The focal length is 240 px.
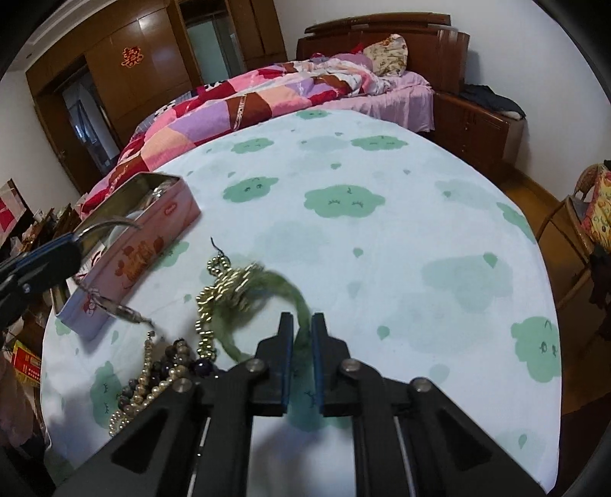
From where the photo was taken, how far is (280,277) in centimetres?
15.7

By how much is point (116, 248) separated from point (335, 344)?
0.667 ft

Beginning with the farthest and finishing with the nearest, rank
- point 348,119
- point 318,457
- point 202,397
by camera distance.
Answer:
1. point 348,119
2. point 318,457
3. point 202,397

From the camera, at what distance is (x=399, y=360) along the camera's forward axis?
0.363 feet

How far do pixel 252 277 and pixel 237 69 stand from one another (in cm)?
377.9

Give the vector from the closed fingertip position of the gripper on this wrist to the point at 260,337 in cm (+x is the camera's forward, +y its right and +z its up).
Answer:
(1.1, -2.5, -1.1)

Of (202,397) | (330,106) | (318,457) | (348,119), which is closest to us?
(202,397)

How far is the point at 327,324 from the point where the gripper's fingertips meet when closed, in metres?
0.018

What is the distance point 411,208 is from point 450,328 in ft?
0.350

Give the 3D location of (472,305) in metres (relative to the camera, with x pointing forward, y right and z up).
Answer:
(0.113, 0.107, -0.027)

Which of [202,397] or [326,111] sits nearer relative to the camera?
[202,397]

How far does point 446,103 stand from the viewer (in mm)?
948

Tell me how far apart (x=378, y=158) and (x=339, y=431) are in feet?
0.828

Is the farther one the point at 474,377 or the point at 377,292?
the point at 377,292

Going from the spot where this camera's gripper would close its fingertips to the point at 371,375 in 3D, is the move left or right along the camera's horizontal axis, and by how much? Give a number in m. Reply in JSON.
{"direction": "right", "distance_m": 0.024}

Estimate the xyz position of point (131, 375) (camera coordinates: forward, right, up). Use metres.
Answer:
(0.132, -0.130, -0.089)

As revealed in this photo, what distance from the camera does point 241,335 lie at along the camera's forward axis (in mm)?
143

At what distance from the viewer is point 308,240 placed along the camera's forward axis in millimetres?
182

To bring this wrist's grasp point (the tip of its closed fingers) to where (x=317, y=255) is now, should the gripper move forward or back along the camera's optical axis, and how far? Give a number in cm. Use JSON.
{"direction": "forward", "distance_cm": 4.2}

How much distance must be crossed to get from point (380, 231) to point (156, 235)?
20.9cm

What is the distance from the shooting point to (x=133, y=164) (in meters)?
0.717

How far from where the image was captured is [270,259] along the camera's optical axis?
17.9 centimetres

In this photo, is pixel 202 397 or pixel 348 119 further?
pixel 348 119

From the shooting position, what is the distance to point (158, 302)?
17.3 cm

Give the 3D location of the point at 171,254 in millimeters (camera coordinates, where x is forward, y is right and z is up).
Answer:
(209, -126, 6)

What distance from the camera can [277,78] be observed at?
0.977 metres

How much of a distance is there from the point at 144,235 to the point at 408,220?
0.239 metres
